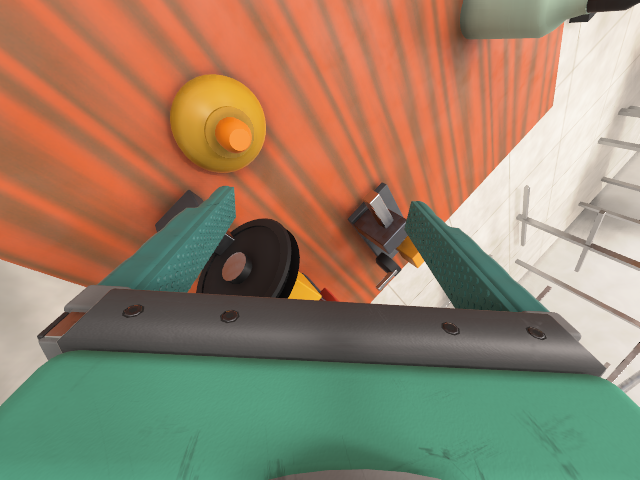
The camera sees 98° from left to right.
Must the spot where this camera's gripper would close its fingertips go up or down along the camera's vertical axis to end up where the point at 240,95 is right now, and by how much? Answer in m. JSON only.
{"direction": "up", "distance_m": 0.107}

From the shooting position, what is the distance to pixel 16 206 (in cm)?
22.1

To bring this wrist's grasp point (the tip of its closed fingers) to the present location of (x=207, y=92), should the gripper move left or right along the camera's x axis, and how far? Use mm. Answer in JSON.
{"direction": "left", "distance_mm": 98}

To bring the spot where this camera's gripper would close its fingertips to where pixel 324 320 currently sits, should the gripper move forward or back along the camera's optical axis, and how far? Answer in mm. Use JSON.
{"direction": "back", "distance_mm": 134}

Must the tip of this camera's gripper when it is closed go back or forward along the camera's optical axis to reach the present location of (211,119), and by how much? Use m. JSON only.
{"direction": "forward", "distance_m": 0.029}

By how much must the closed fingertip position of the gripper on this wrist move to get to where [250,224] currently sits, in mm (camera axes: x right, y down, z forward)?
(-66, 9, 49)

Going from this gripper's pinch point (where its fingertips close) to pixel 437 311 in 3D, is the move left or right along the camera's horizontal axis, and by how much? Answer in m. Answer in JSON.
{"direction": "right", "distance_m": 0.032}

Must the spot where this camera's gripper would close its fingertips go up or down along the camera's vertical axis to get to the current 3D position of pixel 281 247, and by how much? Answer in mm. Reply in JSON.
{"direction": "down", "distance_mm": 29}

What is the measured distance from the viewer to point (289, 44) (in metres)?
0.271

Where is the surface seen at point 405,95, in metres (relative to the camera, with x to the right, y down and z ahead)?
(0.117, -0.198, 0.380)

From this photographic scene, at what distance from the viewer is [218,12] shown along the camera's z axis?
0.755ft

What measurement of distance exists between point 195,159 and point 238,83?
0.262 feet

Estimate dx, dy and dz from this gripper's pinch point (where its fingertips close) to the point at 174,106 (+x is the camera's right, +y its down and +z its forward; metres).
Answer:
(-0.126, -0.091, 0.030)

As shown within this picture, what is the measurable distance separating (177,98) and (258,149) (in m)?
0.081

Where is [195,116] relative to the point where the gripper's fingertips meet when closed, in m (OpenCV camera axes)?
(-0.108, -0.082, 0.029)

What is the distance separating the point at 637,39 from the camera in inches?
95.07

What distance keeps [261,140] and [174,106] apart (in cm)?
8.0

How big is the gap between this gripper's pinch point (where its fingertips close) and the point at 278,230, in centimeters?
4.7

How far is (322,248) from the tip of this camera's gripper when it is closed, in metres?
0.236

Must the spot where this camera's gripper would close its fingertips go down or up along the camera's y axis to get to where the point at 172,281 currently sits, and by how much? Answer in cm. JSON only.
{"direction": "down", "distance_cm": 4.0}
